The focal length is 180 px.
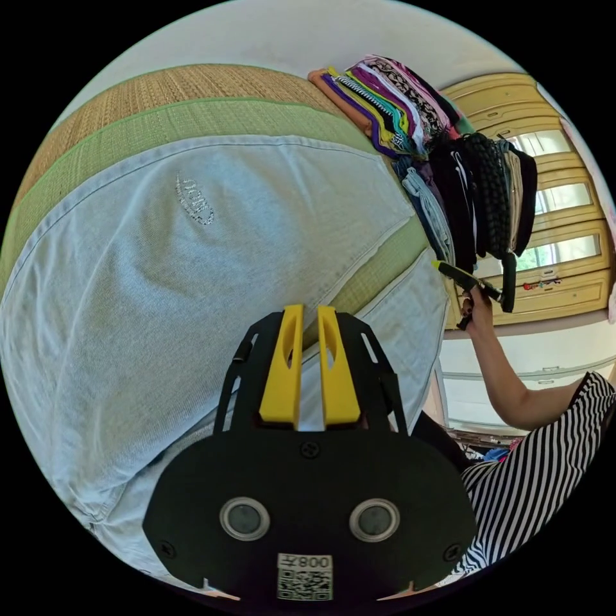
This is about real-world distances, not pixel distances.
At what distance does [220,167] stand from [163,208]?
0.247 feet

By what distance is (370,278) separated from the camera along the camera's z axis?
0.245 m

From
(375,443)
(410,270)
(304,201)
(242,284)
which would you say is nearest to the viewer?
(375,443)

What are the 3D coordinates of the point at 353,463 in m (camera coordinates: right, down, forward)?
(0.012, 0.045, 0.043)

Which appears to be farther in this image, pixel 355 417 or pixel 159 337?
pixel 159 337

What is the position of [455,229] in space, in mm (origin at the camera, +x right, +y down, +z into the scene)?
(467, -272, 441)

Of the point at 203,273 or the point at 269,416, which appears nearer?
the point at 269,416

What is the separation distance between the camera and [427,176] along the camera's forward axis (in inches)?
14.43

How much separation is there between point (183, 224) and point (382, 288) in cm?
25.5

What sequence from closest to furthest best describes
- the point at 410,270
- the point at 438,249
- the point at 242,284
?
the point at 242,284
the point at 410,270
the point at 438,249

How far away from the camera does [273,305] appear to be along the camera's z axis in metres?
0.152

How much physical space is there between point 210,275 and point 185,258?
0.024 m

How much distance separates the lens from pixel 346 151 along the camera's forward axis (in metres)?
0.280

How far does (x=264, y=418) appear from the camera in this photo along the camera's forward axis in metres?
0.061

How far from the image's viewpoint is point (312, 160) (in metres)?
0.217

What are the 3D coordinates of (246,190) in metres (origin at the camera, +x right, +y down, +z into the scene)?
(-0.067, -0.123, 0.152)

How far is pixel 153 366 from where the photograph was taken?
0.093 meters

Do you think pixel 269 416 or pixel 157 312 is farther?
pixel 157 312

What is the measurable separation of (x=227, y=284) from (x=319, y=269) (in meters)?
0.096

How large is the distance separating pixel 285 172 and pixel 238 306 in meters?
0.177

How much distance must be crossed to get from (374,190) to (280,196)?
0.247 metres

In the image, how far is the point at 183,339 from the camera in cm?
10.8

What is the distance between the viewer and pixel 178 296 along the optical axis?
0.361 feet
